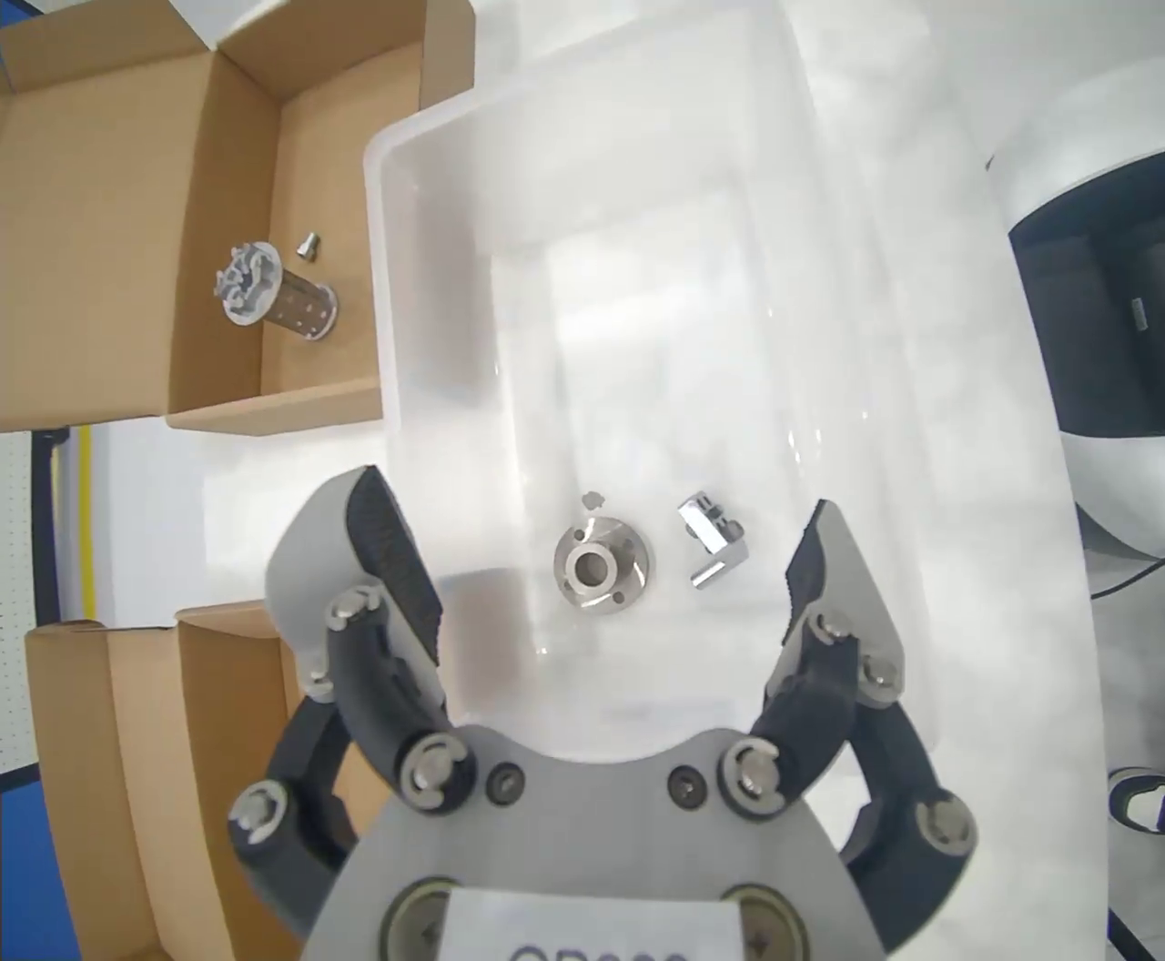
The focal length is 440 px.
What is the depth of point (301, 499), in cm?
32.3
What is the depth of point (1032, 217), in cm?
19.6
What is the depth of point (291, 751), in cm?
7.7
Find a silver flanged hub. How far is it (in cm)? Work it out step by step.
Position in the image: (601, 559)
Opposite edges: (601, 517), (601, 613)
Apparent size = 613 − 517 = 96 px
Real size ≈ 5.7 cm
Depth = focal length × real size ÷ apparent size = 440 × 5.7 ÷ 96 = 26.1 cm
